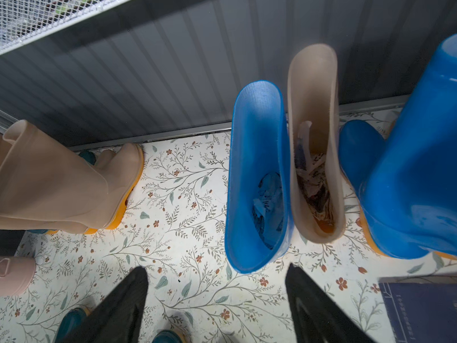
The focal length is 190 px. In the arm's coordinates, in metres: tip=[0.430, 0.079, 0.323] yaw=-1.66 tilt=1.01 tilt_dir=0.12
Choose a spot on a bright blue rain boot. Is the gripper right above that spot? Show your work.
Bright blue rain boot: at (424, 179)
Where the gripper would land: (271, 284)
Gap right in the picture: about 0.182 m
Gap up in the picture: about 0.090 m
Picture right, in the arm's axes = (cos(yaw), sin(yaw)) = (cos(-1.66), sin(-1.66)) = (-0.089, -0.996)
Picture up, in the arm's axes = (-sin(yaw), cos(yaw)) = (0.996, -0.089)
Move = gap right * picture right + gap up * picture up = 0.182 * (-0.089, -0.996) + 0.090 * (0.996, -0.089) = (0.073, -0.189) m
Goal = tip + move = (0.430, 0.079) + (0.073, -0.189) = (0.503, -0.110) m
Distance to move = sqrt(0.073^2 + (-0.189)^2) = 0.203 m
Lined up (within 0.02 m)? 0.203 >= 0.02, so no
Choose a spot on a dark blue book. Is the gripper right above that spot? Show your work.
Dark blue book: at (434, 312)
Where the gripper would land: (271, 284)
Gap right in the picture: about 0.218 m
Gap up in the picture: about -0.030 m
Picture right, in the arm's axes = (cos(yaw), sin(yaw)) = (cos(-1.66), sin(-1.66)) = (-0.089, -0.996)
Picture up, in the arm's axes = (-sin(yaw), cos(yaw)) = (0.996, -0.089)
Move = gap right * picture right + gap up * picture up = 0.218 * (-0.089, -0.996) + (-0.030) * (0.996, -0.089) = (-0.049, -0.214) m
Goal = tip + move = (0.430, 0.079) + (-0.049, -0.214) = (0.381, -0.135) m
Distance to move = sqrt((-0.049)^2 + (-0.214)^2) = 0.220 m
Lined up (within 0.02 m)? 0.220 >= 0.02, so no
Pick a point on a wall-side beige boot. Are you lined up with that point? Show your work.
Wall-side beige boot: at (45, 185)
Where the gripper would land: (271, 284)
Gap right in the picture: about -0.371 m
Gap up in the picture: about 0.143 m
Picture right, in the arm's axes = (cos(yaw), sin(yaw)) = (cos(-1.66), sin(-1.66)) = (-0.089, -0.996)
Picture up, in the arm's axes = (-sin(yaw), cos(yaw)) = (0.996, -0.089)
Move = gap right * picture right + gap up * picture up = -0.371 * (-0.089, -0.996) + 0.143 * (0.996, -0.089) = (0.175, 0.357) m
Goal = tip + move = (0.430, 0.079) + (0.175, 0.357) = (0.605, 0.436) m
Distance to move = sqrt(0.175^2 + 0.357^2) = 0.398 m
Lined up (within 0.02 m)? 0.398 >= 0.02, so no
